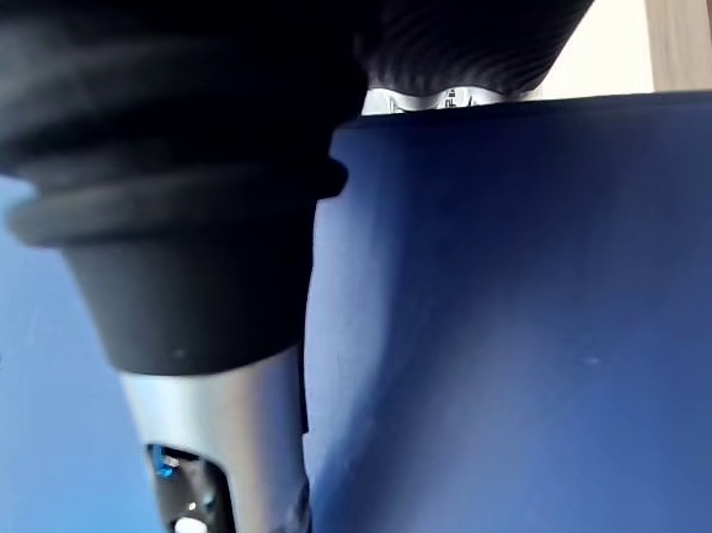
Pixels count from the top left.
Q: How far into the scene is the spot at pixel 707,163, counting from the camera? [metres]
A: 0.098
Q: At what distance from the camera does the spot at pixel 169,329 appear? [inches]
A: 2.7
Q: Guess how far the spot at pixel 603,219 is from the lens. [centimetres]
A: 10.2
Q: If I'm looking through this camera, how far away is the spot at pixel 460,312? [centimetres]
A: 12.1
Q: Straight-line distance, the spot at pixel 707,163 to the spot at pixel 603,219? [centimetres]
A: 2.9
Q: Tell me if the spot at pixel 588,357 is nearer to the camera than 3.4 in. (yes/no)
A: no
